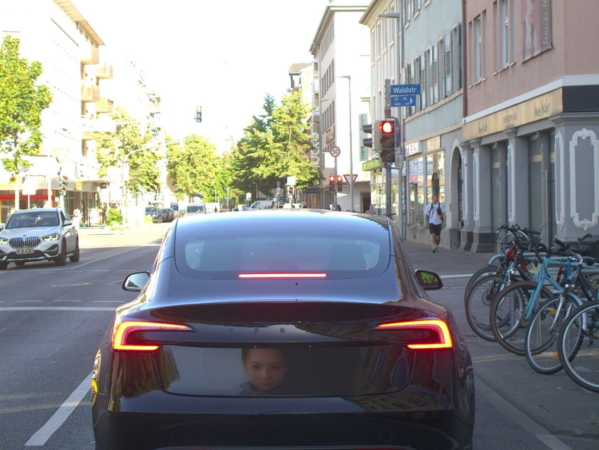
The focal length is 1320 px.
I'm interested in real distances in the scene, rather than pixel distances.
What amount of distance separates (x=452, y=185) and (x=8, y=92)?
50.5 ft

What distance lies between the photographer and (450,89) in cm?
4508

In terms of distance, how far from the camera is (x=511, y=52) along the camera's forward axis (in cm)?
3447

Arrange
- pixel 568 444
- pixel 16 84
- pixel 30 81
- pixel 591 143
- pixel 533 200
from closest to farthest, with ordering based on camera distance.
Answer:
pixel 568 444
pixel 591 143
pixel 533 200
pixel 16 84
pixel 30 81

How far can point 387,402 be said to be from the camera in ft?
18.7

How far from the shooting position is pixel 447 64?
149 feet

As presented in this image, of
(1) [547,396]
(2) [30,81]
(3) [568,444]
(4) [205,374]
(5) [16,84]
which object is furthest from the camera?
(2) [30,81]

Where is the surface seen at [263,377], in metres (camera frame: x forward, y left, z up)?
(5.77, 0.16, -0.66)

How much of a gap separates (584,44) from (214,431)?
75.0 feet

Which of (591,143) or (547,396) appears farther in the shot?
(591,143)

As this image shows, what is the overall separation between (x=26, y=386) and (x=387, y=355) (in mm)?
5964

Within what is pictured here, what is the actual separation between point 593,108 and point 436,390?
2228cm

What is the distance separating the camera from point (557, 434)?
28.5 feet

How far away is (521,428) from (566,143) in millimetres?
19600

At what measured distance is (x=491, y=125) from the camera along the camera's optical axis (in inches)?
1456

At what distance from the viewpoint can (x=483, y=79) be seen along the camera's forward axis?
39.0 metres

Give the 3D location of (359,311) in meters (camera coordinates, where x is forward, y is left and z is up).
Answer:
(5.75, -0.26, -0.38)

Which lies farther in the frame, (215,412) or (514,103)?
(514,103)

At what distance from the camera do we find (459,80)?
42.5m

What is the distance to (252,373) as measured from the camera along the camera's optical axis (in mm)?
5744

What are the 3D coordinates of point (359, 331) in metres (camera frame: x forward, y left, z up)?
(5.77, -0.26, -0.46)

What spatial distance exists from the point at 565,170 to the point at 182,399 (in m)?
25.5
